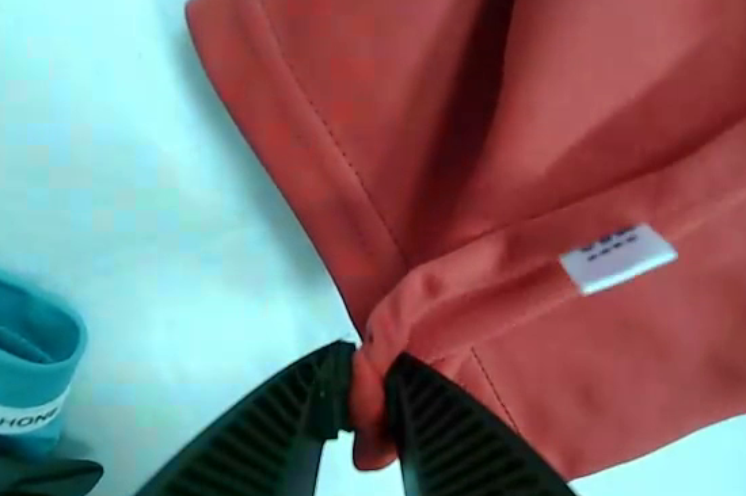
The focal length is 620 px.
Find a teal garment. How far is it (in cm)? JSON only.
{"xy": [23, 336], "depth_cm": 15.9}
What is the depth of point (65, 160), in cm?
14.6
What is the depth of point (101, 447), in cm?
17.9
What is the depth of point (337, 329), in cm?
16.4
